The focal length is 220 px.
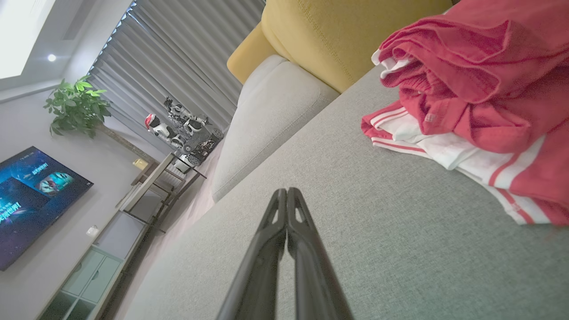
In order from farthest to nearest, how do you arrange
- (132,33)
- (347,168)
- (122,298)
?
(132,33)
(122,298)
(347,168)

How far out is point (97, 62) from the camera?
3.24m

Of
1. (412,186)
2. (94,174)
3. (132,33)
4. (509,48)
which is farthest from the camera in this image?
(132,33)

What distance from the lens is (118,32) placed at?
3080 mm

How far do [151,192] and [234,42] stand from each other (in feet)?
8.23

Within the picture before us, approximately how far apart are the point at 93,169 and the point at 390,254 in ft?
11.98

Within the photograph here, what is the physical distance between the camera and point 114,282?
6.407 ft

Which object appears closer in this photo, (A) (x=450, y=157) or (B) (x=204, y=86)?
(A) (x=450, y=157)

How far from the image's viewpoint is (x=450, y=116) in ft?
0.55

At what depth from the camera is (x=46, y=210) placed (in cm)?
206.3

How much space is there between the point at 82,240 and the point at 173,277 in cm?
262.7

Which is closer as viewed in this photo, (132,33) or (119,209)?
(119,209)

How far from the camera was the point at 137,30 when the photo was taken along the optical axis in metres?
3.10

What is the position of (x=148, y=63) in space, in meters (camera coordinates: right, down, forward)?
(-2.120, -1.775, 3.340)

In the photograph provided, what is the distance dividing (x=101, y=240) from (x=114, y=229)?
177 millimetres

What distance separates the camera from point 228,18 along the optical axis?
3152 millimetres

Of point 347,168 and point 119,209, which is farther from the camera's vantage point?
point 119,209

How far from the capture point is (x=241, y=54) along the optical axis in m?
2.66

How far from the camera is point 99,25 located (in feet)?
9.72

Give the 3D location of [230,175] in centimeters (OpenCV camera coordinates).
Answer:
(-18.5, -0.8, 74.5)

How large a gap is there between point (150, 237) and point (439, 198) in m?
3.14

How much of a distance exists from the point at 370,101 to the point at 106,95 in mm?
4571

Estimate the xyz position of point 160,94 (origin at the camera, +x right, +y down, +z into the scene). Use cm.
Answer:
(-206.4, -137.9, 358.1)
